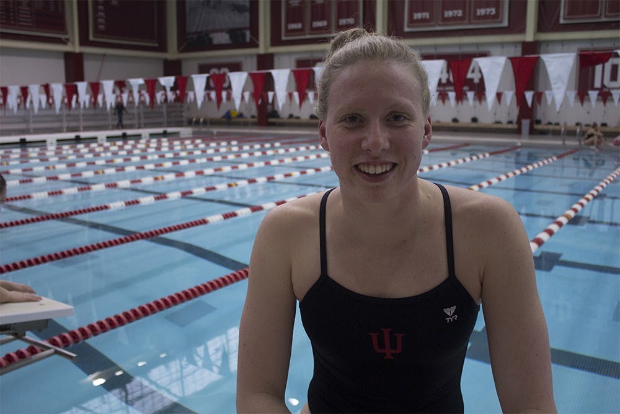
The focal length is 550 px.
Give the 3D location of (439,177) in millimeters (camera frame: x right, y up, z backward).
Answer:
(1897, 426, -8062)

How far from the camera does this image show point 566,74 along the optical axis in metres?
8.54

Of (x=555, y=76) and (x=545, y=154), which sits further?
(x=545, y=154)

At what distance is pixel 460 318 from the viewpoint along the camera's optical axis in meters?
1.10

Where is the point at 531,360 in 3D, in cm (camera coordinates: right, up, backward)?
(42, -29, -106)

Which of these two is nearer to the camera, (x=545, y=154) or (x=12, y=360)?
(x=12, y=360)

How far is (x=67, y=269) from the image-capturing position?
3895mm

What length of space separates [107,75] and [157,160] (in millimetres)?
12090

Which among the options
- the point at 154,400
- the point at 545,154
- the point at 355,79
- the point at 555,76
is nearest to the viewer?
the point at 355,79

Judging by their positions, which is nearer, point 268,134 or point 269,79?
point 268,134

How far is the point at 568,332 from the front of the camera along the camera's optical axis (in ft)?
9.44

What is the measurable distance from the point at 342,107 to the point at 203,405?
5.20 feet

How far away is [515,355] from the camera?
106cm

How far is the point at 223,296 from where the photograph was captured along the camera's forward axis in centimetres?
338

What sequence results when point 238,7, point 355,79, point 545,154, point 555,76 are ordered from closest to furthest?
point 355,79, point 555,76, point 545,154, point 238,7

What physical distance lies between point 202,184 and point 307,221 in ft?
21.8

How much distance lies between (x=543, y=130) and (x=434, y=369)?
56.4 feet

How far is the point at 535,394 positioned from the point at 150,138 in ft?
56.0

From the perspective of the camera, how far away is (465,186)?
287 inches

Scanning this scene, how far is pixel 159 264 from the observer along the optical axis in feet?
13.3

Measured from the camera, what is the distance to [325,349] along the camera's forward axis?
1.17 m

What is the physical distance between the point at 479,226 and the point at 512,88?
1712cm

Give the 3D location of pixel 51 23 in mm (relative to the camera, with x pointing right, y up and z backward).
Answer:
(-8755, 6201, -18719)
